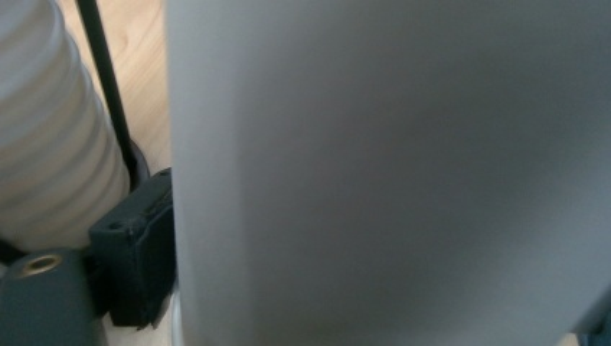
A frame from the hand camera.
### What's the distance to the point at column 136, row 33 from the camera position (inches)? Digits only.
10.2

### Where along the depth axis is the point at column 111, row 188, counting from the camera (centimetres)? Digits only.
14.3

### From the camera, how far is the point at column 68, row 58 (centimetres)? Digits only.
10.5

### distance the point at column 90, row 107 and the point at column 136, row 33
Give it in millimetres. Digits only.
174

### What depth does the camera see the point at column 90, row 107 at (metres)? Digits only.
0.121

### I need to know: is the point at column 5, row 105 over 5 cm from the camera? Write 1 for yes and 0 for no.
1

